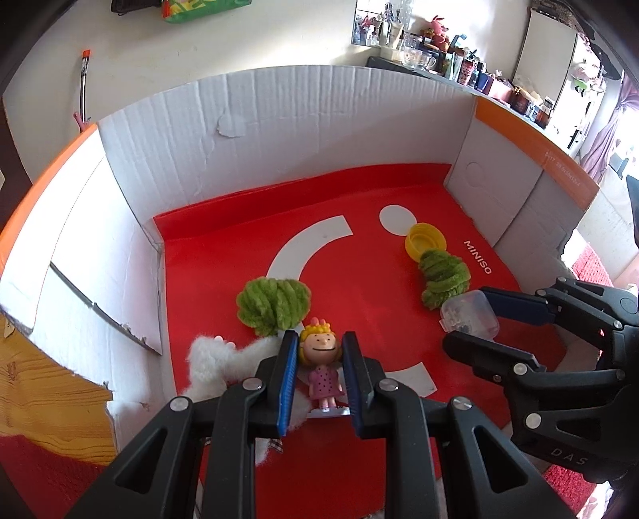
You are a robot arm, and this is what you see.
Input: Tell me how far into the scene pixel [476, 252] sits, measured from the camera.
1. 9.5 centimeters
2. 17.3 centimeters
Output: 2
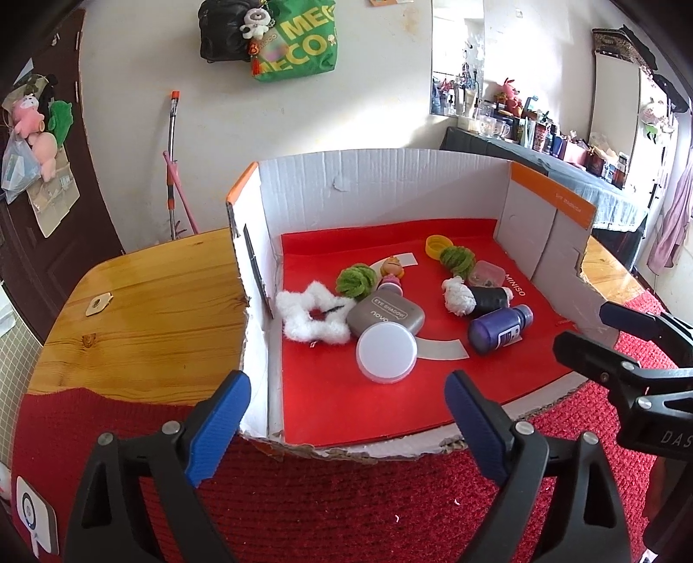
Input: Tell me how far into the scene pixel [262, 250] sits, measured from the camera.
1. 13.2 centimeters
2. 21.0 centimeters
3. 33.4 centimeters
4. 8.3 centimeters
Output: 2
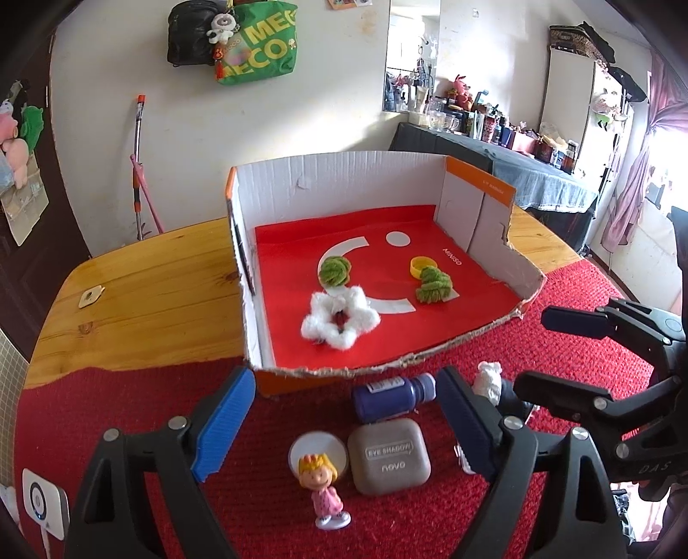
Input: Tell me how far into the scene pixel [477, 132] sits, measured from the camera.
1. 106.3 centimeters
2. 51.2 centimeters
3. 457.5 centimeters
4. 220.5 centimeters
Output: 1
